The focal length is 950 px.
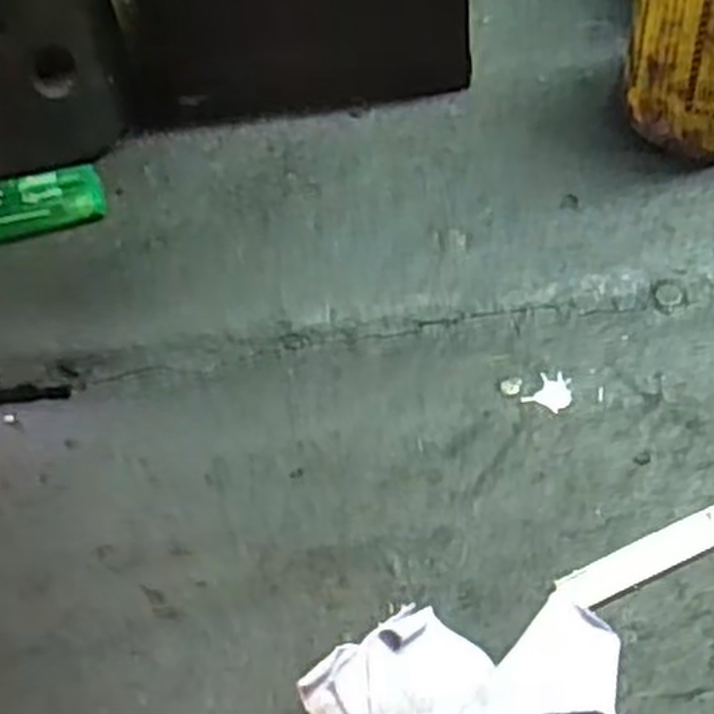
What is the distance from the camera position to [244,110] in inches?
16.74

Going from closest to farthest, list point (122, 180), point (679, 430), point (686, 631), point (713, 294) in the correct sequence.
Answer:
1. point (686, 631)
2. point (679, 430)
3. point (713, 294)
4. point (122, 180)

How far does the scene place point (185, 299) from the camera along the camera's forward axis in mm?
371

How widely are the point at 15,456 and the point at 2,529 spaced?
0.084 feet

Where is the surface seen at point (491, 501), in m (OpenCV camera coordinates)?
(0.044, 0.047, 0.306)

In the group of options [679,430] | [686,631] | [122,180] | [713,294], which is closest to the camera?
[686,631]

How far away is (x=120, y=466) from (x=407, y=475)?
0.095m

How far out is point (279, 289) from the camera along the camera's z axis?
0.367m

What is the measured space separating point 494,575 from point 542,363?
3.16 inches

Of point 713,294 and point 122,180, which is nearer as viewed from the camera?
point 713,294

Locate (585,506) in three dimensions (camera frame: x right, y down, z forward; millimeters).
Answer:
(74, 48, 299)

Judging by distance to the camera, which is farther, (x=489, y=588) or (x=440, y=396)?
(x=440, y=396)

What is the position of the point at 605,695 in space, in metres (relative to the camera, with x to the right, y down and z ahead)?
(0.072, 0.098, 0.259)

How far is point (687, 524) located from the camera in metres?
0.288

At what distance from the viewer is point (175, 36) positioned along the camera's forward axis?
39.9cm

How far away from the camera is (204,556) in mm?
313

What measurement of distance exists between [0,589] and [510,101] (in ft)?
0.887

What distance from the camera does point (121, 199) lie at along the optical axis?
15.69 inches

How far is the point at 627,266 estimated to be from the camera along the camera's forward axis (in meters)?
0.353

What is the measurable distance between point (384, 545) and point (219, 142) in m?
0.189

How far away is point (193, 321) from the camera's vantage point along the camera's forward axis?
366 millimetres

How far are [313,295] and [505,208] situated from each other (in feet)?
0.267

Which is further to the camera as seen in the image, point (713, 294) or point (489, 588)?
point (713, 294)
